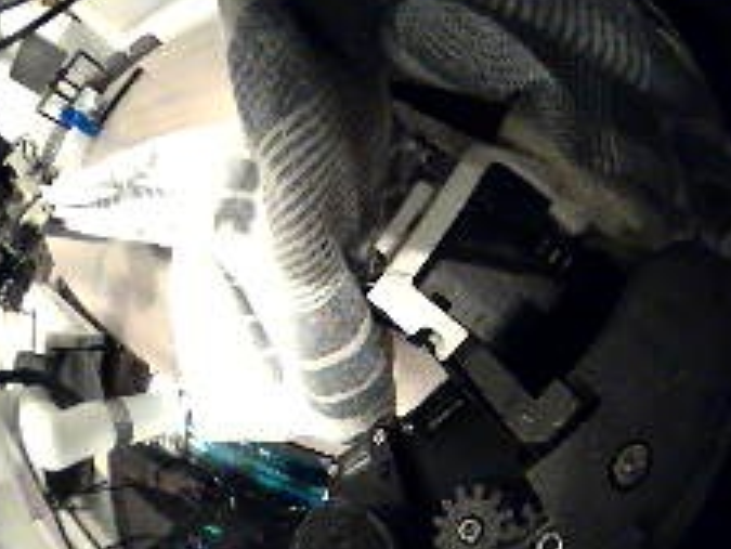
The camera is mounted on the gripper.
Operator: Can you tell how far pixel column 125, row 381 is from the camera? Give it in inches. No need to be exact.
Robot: 44 inches
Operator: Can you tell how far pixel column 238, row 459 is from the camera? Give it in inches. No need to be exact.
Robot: 14 inches
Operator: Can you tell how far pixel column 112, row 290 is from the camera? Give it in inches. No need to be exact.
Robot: 14 inches
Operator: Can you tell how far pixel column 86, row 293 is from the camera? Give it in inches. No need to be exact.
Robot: 15 inches
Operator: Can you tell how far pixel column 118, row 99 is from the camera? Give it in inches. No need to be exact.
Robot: 23 inches
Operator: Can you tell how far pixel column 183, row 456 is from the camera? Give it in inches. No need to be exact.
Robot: 14 inches
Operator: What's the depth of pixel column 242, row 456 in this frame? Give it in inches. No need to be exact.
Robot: 14 inches
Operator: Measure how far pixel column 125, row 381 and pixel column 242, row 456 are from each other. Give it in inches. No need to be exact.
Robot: 68 inches
